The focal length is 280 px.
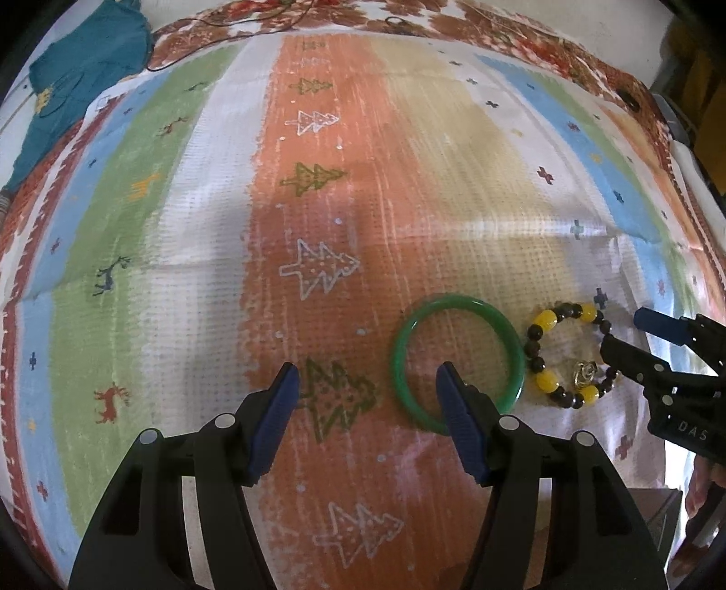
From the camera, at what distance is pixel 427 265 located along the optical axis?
15.0 centimetres

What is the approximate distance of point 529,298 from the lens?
0.15m

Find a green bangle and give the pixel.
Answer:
(456, 361)

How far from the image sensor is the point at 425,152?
7.18 inches

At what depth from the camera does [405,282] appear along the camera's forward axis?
0.15m

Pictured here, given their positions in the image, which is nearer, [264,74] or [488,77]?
[264,74]

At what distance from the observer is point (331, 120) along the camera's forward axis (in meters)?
0.19

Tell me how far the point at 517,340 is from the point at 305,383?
0.11 meters

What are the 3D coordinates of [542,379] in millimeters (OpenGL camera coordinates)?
(96, -44, -129)

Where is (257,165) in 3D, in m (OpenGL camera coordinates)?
(-0.076, 0.092, -0.165)

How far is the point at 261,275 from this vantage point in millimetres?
139

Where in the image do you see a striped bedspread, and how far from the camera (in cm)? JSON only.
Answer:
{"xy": [316, 218], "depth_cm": 15.4}

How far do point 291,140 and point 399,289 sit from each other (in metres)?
0.14

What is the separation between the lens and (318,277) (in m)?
0.14

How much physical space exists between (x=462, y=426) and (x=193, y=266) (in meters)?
0.15

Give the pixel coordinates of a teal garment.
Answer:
(77, 76)

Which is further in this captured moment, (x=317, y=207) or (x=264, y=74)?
(x=264, y=74)

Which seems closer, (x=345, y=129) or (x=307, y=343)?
(x=307, y=343)

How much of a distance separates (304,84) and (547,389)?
317 millimetres

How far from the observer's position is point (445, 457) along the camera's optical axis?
11.6cm
